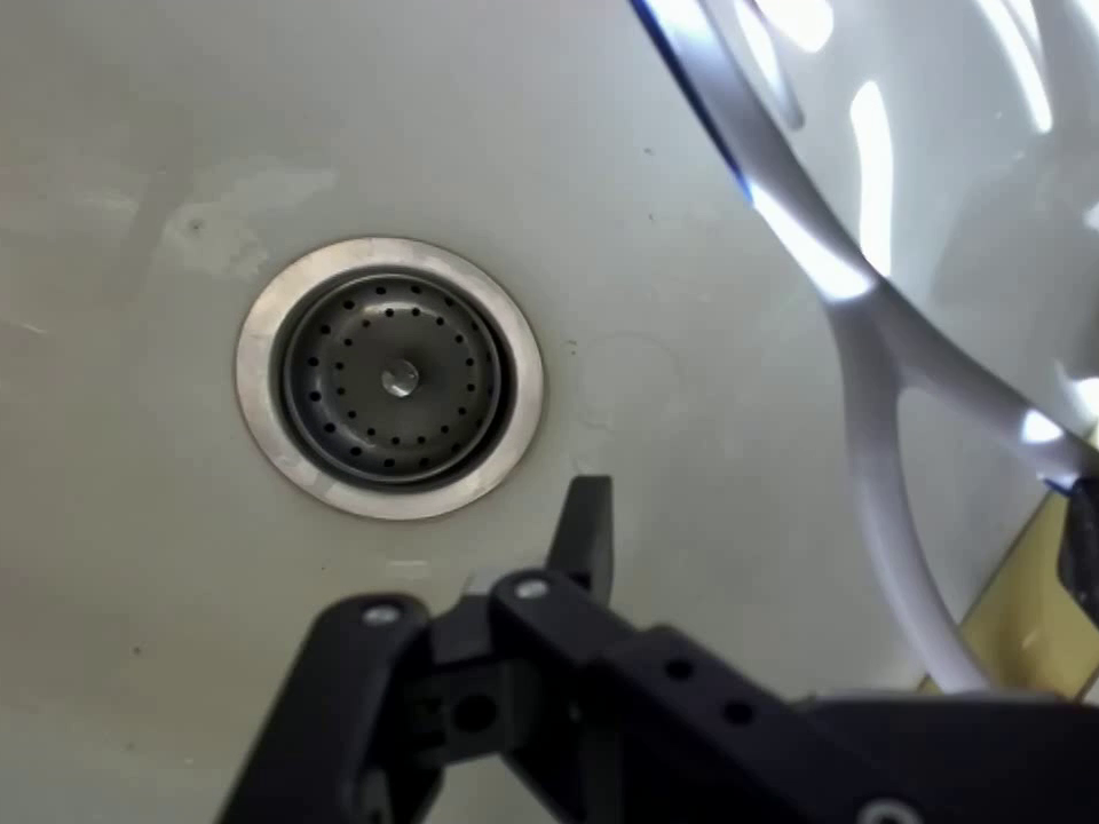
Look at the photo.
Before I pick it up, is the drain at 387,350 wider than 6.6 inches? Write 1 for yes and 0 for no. 0
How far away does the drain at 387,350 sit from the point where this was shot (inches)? 12 inches
